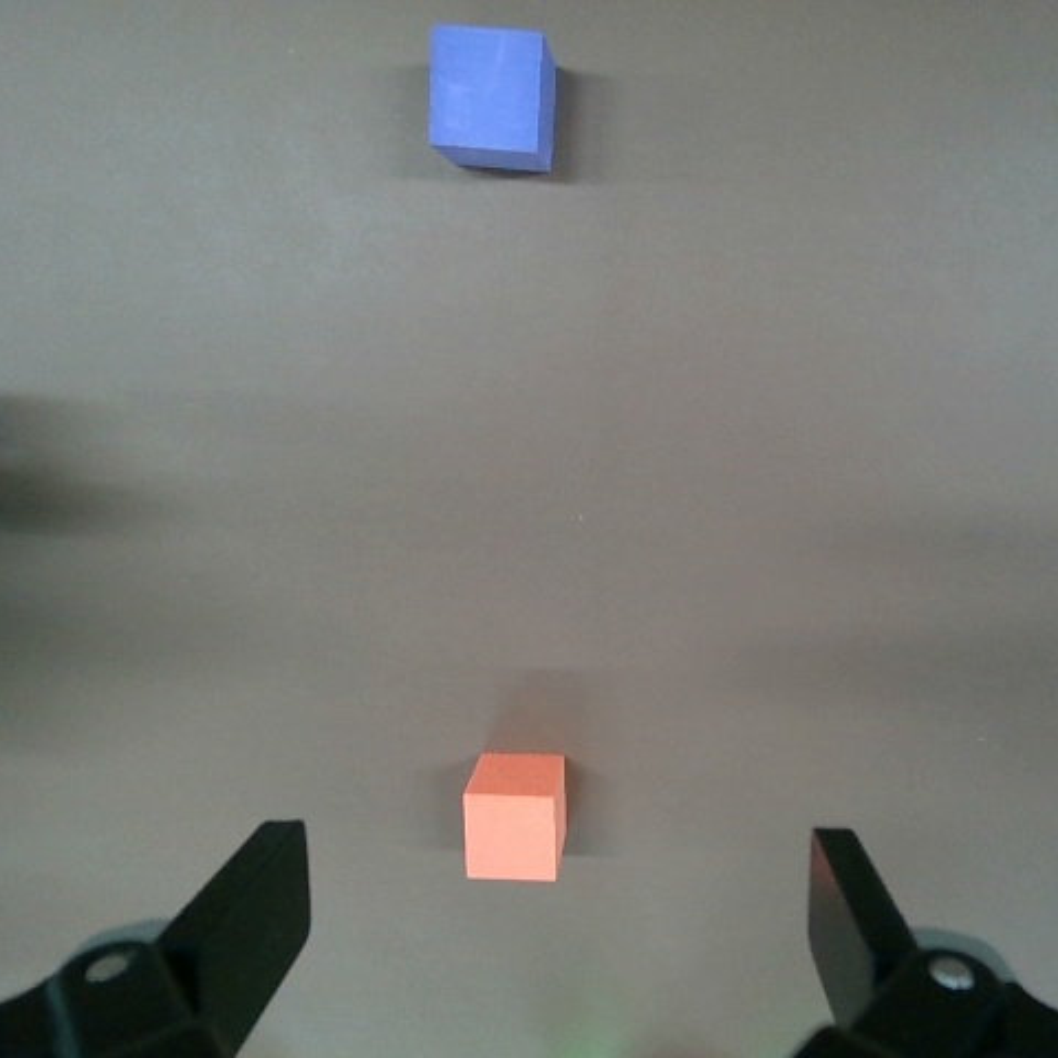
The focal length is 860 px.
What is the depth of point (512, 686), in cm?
60.2
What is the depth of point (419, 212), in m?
0.53
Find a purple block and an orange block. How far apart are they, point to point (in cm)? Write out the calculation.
Purple block: at (492, 93), depth ≈ 45.6 cm
Orange block: at (516, 816), depth ≈ 56.6 cm
Difference in the image plane ≈ 42.5 cm
Depth difference = 56.6 − 45.6 = 11.0 cm
Straight-line distance = √(difference in the image plane² + depth difference²) = √(42.5² + 11.0²) = 43.9 cm
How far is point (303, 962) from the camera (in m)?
0.67
